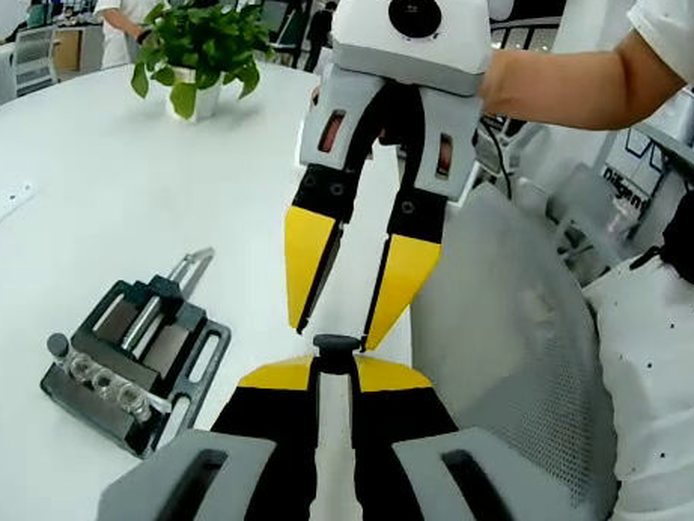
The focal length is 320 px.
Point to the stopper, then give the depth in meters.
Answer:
(334, 348), 0.122 meters

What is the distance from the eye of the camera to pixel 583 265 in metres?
1.447

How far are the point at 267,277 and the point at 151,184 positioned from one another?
0.257 m

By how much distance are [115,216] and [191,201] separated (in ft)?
0.392

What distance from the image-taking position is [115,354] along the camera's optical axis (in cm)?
18.4

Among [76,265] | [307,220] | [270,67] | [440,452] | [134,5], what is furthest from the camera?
[270,67]

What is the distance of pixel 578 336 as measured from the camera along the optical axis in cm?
22.3

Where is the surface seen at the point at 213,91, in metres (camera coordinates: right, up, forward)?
(-0.313, 0.391, 0.621)

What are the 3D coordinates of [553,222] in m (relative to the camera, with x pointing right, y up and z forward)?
(1.446, 0.220, 1.881)

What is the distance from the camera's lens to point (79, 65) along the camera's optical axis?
2776mm

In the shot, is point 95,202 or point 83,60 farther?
point 83,60

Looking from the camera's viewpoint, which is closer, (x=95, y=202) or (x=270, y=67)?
(x=95, y=202)

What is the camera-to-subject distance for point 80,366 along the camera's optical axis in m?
0.157

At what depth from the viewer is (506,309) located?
304 millimetres

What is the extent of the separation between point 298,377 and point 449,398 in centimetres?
25.1

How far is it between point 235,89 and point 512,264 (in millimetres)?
1028

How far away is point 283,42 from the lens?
5.408 ft

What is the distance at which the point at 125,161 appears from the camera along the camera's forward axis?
0.439 meters

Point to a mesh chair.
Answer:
[512,321]
